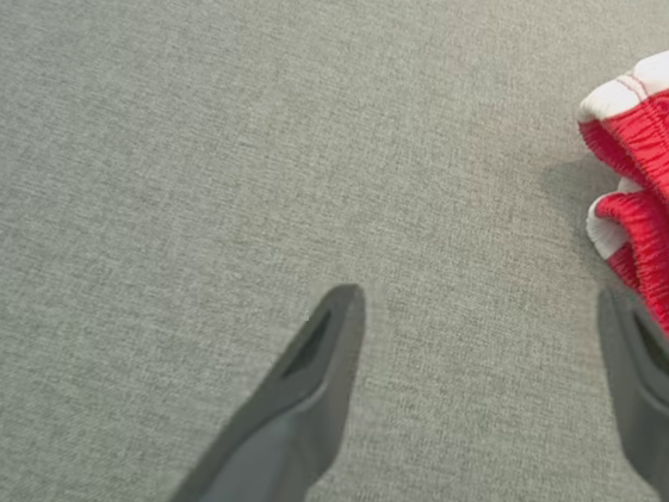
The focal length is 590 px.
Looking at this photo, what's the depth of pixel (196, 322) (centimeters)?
Around 17.1cm.

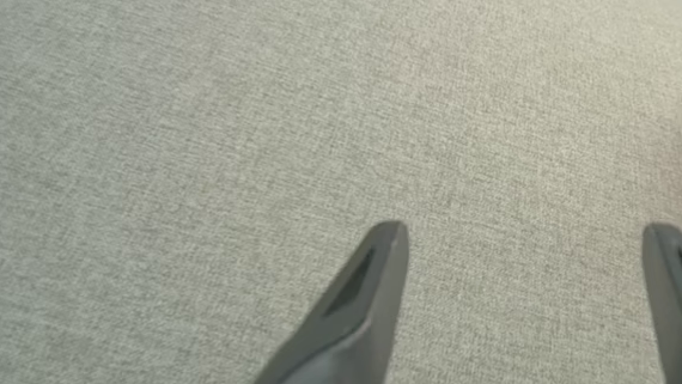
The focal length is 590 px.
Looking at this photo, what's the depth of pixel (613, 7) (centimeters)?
Around 32.1cm.

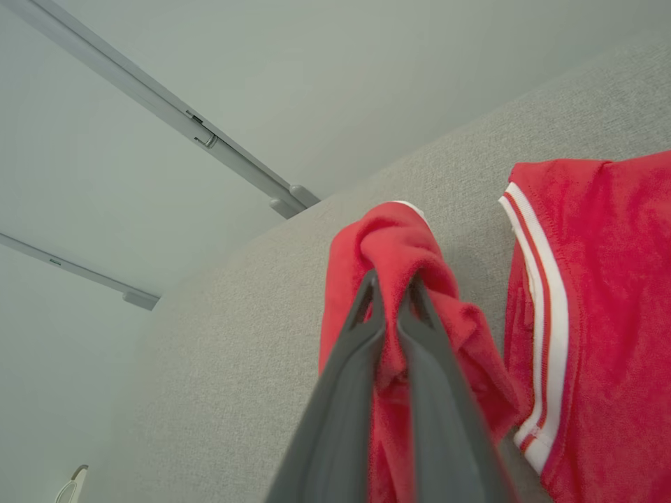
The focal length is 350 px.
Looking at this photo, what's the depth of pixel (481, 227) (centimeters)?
Around 21.9cm.

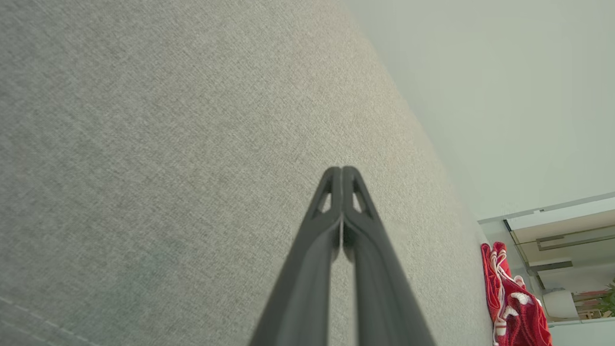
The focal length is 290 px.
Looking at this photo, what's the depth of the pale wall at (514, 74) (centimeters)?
Around 62.4cm.

